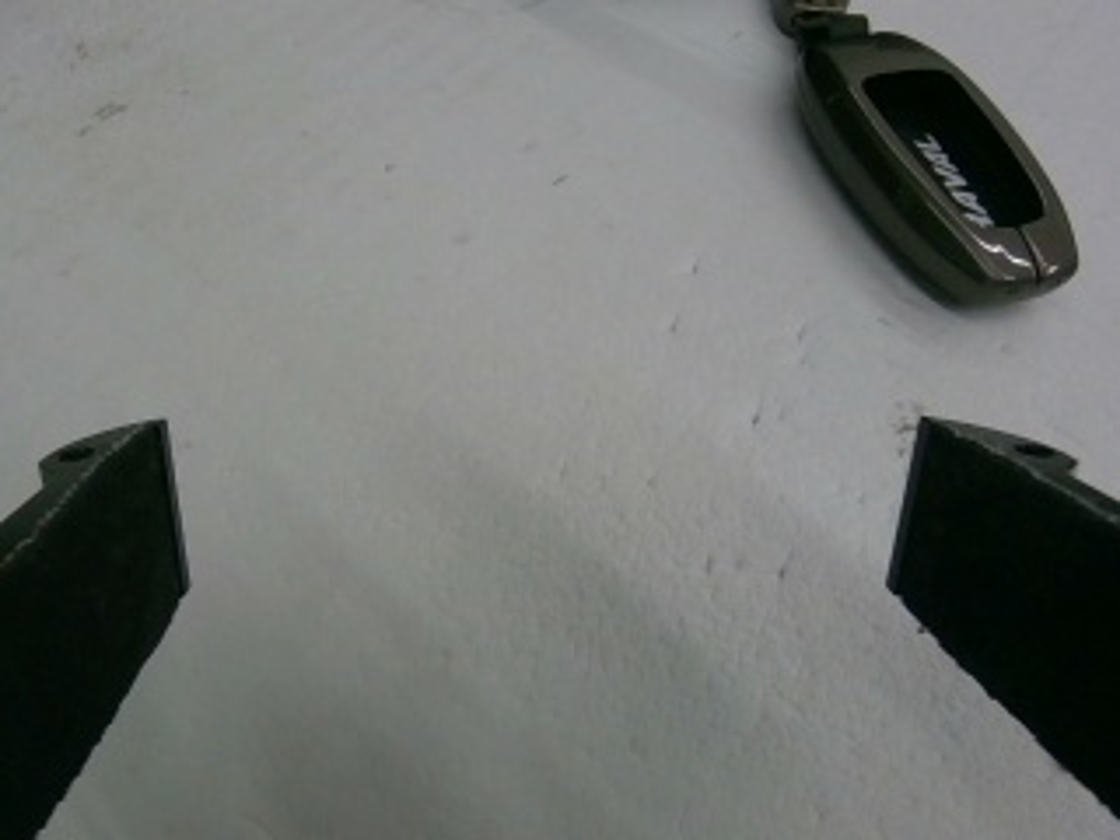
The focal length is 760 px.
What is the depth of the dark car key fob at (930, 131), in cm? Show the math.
Physical size ≈ 4.1 cm
Opposite edges: (851, 197), (977, 93)
Size in the image = √((977 - 851)² + (197 - 93)²) = 163 px
Distance from the camera = focal length × physical size / size in the image = 760 × 4.1 / 163 = 19.1 cm
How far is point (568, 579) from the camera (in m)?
0.139
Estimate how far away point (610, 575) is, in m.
0.140
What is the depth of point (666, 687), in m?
0.129
